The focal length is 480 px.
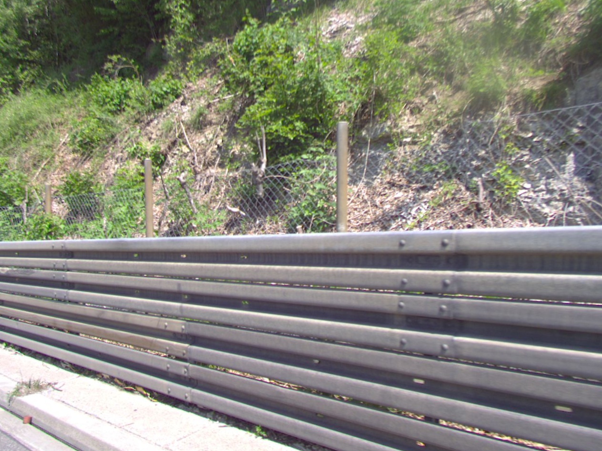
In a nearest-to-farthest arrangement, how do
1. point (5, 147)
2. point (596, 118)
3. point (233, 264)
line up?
point (233, 264)
point (596, 118)
point (5, 147)

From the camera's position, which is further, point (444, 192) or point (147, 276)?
point (444, 192)

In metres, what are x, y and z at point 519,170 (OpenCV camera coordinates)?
(2.34, -0.57, 5.37)

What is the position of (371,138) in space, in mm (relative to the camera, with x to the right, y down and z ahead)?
(978, -1183, 6825)

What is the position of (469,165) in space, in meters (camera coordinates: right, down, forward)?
(1.96, -0.68, 5.80)

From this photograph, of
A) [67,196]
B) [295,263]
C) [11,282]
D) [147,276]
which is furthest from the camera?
[67,196]

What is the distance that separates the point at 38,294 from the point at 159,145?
5.39 metres

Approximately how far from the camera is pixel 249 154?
26.0 ft

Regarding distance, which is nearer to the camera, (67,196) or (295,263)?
(295,263)

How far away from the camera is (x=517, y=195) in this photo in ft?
17.3

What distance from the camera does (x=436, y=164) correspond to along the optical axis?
236 inches

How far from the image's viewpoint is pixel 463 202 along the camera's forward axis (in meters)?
5.61

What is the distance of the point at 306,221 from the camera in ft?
20.0

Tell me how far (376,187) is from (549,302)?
4.48 meters

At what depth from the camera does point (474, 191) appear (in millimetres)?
5691

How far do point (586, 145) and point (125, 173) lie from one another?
7.38 m

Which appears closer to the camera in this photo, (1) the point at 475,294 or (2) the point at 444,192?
(1) the point at 475,294

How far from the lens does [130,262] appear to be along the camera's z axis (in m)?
3.99

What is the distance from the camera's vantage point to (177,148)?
9.63 metres

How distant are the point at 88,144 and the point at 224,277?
35.5ft

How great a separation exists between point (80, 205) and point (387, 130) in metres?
6.44

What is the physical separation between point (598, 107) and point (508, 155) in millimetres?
885

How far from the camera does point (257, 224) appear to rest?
22.8ft
